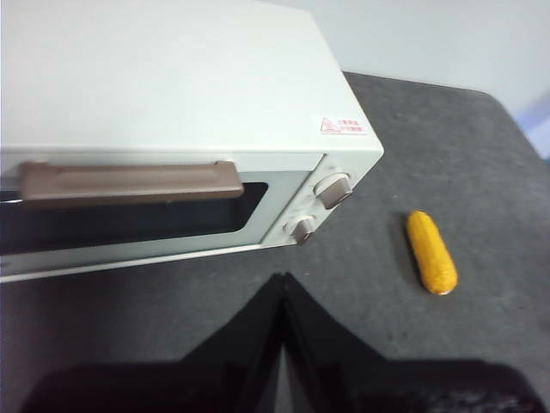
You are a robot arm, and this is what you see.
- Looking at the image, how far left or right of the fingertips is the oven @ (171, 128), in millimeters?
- left 78mm
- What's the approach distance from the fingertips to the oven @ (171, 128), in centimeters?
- 17.0cm
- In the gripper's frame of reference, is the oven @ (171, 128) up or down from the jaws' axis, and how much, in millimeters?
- up 27mm
